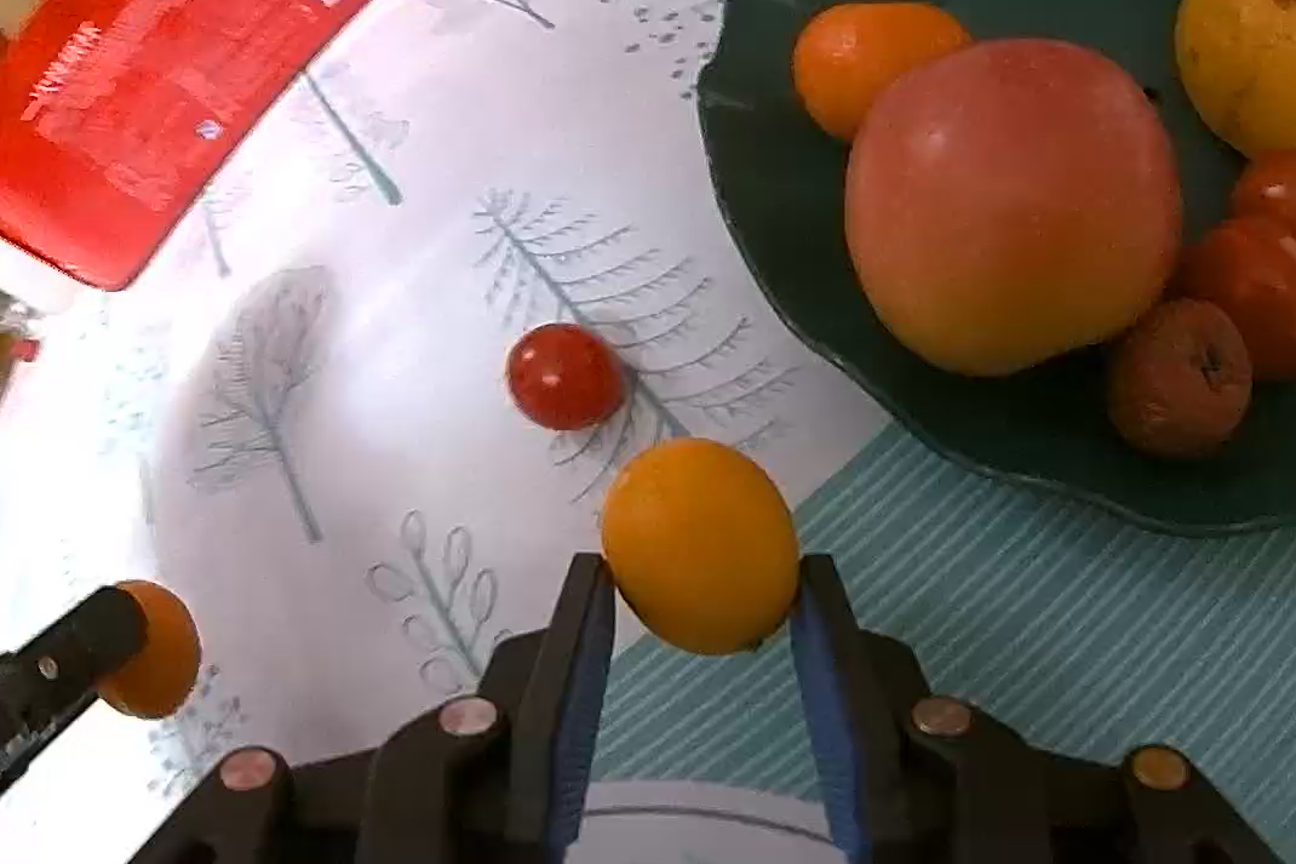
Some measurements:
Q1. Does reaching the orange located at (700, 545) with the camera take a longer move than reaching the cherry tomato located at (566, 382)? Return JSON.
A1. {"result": "no"}

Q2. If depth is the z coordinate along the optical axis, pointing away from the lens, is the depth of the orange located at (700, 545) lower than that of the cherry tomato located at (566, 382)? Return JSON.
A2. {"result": "yes"}

